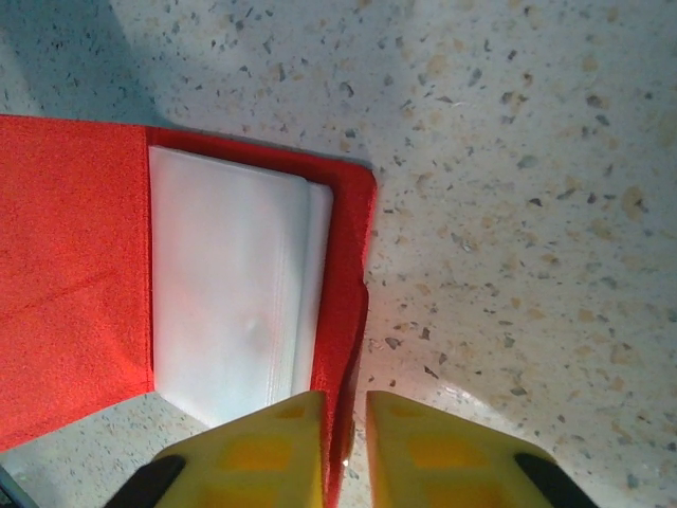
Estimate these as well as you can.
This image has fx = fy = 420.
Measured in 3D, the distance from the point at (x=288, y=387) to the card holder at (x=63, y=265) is 8.3 cm.
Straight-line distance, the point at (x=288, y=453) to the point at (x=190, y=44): 12.3 cm.
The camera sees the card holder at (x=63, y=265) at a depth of 13.3 cm.
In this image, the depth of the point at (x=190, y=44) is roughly 12.9 cm.
